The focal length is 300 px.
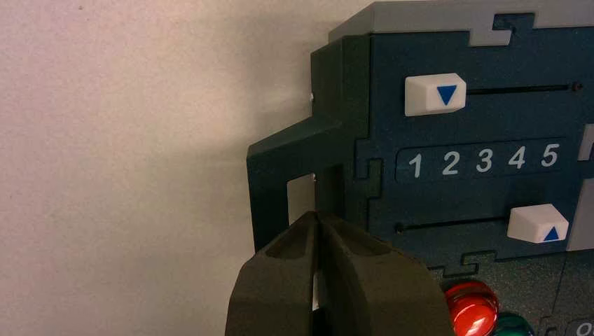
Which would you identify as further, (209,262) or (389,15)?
(209,262)

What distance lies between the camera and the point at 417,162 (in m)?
0.12

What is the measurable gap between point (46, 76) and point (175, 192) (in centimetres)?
8.5

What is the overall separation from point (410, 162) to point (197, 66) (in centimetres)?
11.4

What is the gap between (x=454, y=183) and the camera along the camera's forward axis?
0.13 meters

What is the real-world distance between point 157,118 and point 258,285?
0.13 metres

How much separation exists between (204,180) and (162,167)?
0.079 ft

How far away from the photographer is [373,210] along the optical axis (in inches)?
4.95

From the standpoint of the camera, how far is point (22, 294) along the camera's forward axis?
183mm

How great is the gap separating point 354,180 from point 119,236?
0.481 ft

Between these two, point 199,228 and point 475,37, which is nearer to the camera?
point 475,37

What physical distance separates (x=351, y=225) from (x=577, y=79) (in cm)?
10.5

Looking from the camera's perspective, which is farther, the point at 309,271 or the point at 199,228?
the point at 199,228

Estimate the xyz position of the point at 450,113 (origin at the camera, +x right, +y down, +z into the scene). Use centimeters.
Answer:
(5.9, -2.1, 11.5)

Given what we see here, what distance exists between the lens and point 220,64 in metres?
0.16

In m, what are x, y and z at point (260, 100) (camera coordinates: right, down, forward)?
(-0.019, -0.037, 0.165)

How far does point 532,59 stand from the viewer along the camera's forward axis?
0.370 ft

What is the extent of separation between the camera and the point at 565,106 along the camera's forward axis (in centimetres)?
12.1

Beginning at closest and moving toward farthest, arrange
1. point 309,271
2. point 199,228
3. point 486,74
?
point 309,271 → point 486,74 → point 199,228

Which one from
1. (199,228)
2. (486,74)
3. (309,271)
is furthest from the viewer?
(199,228)

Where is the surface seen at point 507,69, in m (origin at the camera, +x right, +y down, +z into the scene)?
(0.079, -0.037, 0.113)

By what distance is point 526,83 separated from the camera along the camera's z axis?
0.12m

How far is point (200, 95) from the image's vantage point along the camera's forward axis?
0.16 m
